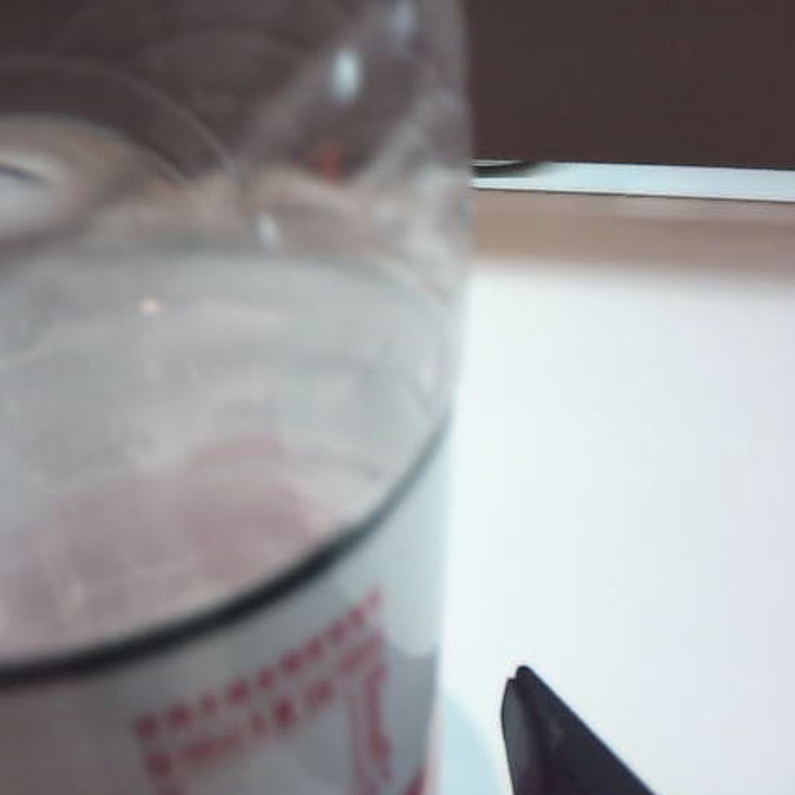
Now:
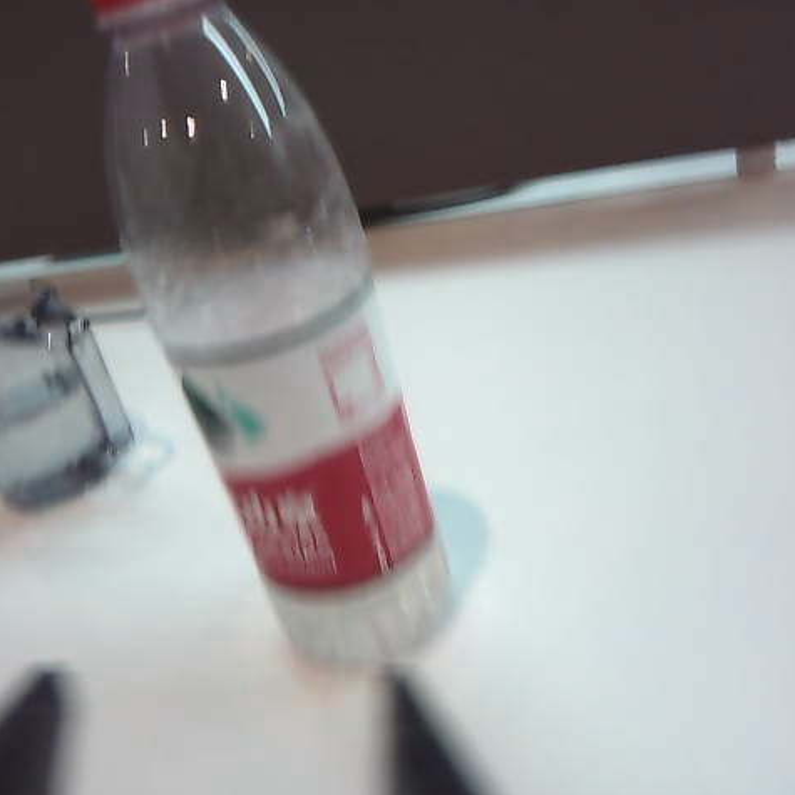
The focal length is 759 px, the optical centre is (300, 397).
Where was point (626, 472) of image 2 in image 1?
[760, 716]
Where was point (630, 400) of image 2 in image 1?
[741, 554]
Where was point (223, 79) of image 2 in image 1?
out of view
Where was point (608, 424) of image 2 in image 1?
[712, 596]
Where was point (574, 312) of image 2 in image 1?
[630, 369]
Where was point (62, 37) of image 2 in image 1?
out of view
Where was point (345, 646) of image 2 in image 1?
out of view
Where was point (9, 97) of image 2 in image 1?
out of view
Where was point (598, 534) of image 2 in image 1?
out of view
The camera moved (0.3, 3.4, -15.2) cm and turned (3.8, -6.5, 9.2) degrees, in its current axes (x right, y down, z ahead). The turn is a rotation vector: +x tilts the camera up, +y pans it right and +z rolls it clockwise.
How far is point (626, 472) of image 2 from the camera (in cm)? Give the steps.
In image 1: (760, 716)
Lens distortion: small
Corrected for the turn = (760, 716) rotated by (-3.8, 6.5, -9.2) degrees = (960, 712)
Shift in x = 960 - 626 = 334 px
Pixels from centre = 960 - 300 = 660 px
Depth = (focal length × move right - pixels from centre × move ahead) / shift = (759 × 0.3 - 660 × (-15.2)) / 334 = (227.7 - (-10032)) / 334 = 10259.7 / 334 = 30.7 cm
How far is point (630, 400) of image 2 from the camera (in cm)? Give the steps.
In image 1: (741, 554)
Lens distortion: small
Corrected for the turn = (741, 554) rotated by (-3.8, 6.5, -9.2) degrees = (898, 535)
Shift in x = 898 - 630 = 268 px
Pixels from centre = 898 - 300 = 598 px
Depth = (focal length × move right - pixels from centre × move ahead) / shift = (759 × 0.3 - 598 × (-15.2)) / 268 = (227.7 - (-9089.6)) / 268 = 9317.3 / 268 = 34.8 cm
